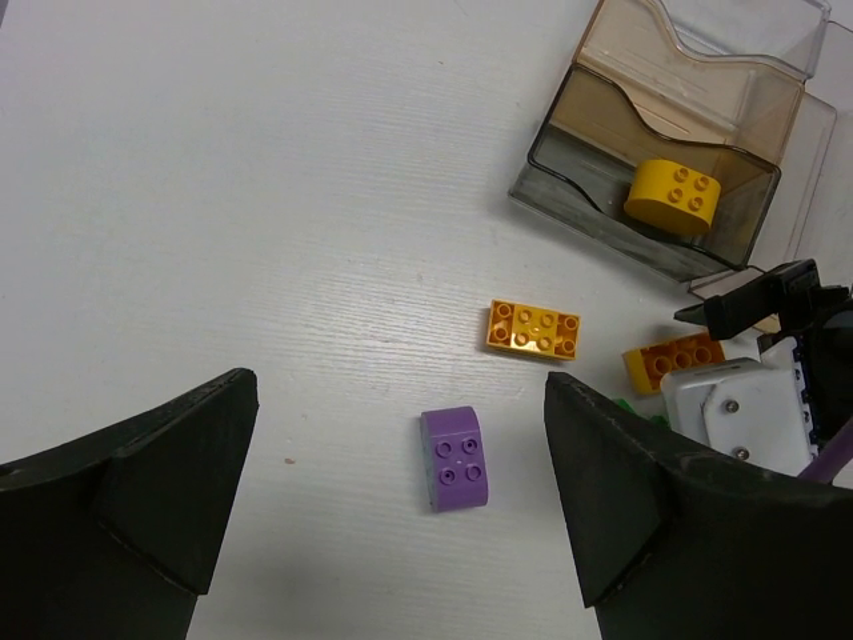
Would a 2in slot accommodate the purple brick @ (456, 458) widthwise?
yes
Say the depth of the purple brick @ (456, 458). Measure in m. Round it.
0.31m
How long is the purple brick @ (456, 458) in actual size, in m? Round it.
0.06m
